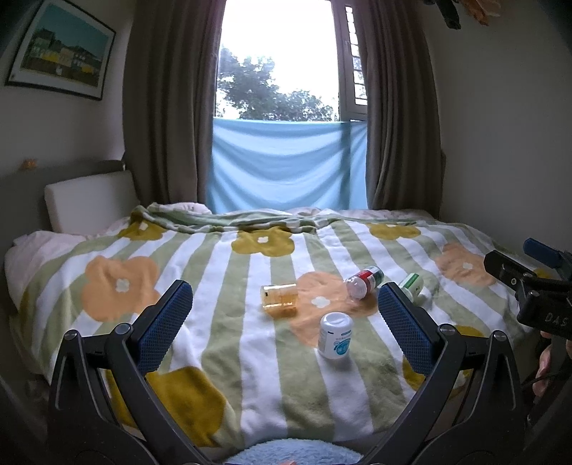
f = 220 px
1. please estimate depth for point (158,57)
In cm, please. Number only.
90.7
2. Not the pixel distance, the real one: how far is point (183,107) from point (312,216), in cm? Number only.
93.3
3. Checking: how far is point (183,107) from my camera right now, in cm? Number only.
102.4
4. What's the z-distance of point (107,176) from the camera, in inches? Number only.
34.2
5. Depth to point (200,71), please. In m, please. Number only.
1.007
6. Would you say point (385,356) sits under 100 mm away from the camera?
nope
